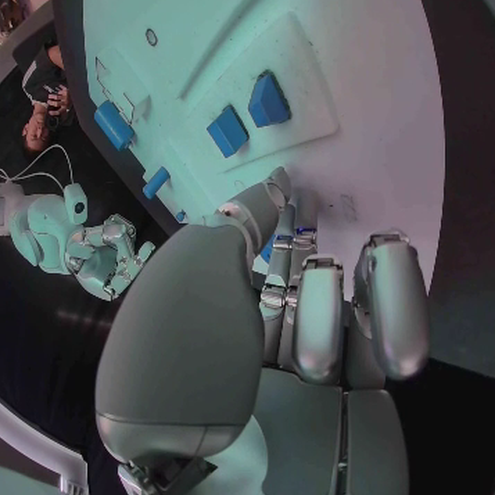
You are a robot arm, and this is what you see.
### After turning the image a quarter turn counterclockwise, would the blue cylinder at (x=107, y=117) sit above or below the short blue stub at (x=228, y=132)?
below

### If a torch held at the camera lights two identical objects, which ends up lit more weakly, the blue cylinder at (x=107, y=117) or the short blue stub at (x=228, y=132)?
the blue cylinder

